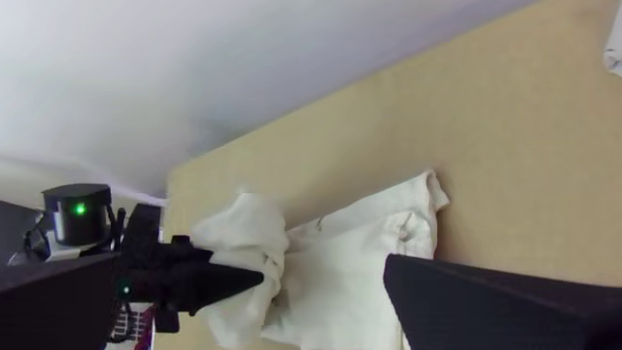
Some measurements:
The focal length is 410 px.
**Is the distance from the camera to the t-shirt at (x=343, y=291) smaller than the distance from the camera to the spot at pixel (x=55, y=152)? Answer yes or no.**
yes

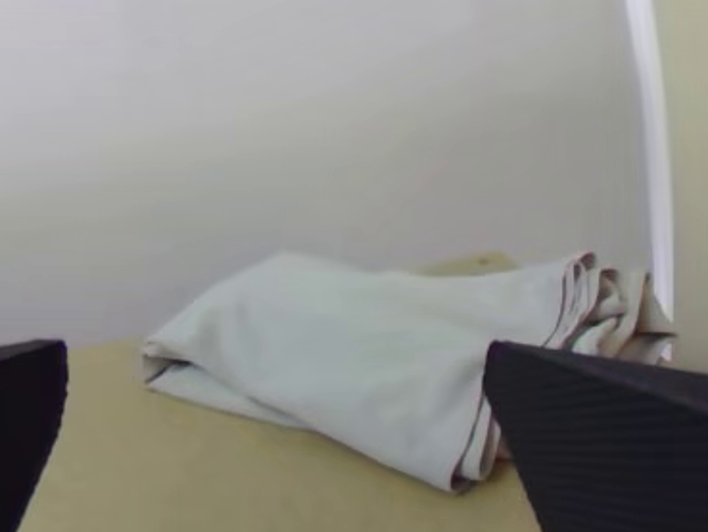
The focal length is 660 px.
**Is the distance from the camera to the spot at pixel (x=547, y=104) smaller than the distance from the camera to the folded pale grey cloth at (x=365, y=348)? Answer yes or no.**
no

